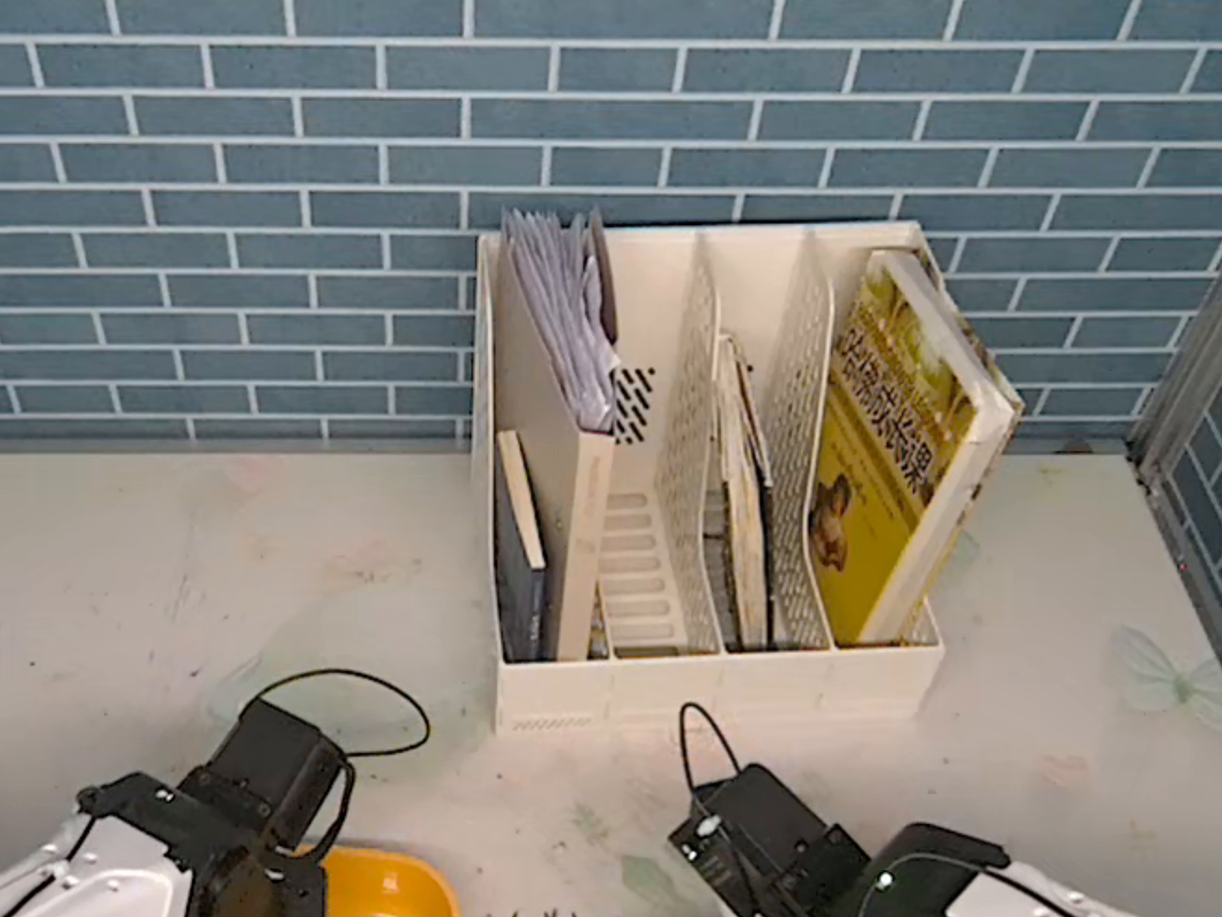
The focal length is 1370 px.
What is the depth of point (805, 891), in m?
0.669
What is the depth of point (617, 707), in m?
1.017
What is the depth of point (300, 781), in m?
0.732
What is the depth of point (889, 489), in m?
0.985
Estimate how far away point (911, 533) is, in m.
0.959
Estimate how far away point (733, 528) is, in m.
0.963
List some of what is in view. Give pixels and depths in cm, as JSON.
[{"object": "yellow book in rack", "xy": [919, 420], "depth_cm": 94.1}, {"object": "black book in rack", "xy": [528, 595], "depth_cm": 93.3}, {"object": "white file organizer rack", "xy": [723, 489], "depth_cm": 93.4}]
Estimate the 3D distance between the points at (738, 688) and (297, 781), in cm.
41.4
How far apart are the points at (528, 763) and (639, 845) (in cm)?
10.3
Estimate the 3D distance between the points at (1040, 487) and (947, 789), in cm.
34.6
